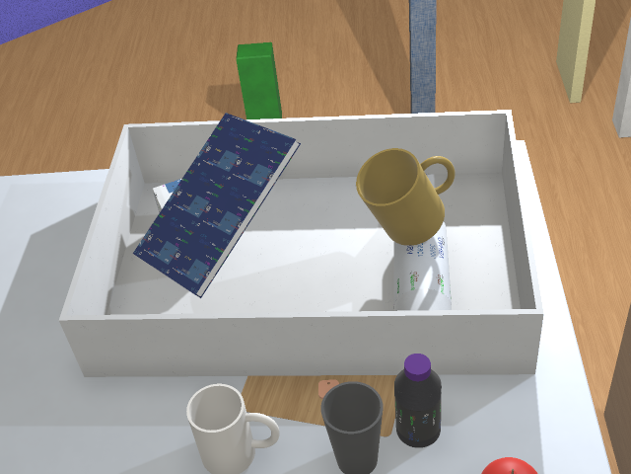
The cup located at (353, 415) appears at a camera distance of 107 cm.
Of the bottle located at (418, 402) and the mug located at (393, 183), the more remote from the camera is the mug.
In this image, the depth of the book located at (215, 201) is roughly 124 cm.
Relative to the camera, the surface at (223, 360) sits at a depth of 117 cm.
